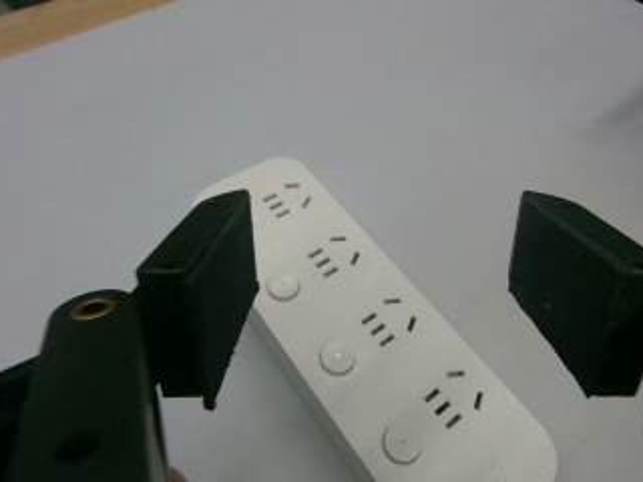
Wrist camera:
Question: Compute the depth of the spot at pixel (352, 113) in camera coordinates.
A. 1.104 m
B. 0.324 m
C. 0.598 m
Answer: B

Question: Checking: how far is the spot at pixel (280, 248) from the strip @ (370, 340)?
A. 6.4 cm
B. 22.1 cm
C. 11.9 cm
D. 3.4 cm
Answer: A

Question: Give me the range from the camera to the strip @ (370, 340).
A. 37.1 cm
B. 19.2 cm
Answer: B

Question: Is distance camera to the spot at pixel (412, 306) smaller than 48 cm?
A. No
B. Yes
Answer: B

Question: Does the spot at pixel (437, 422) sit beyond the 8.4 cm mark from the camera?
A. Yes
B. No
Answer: A

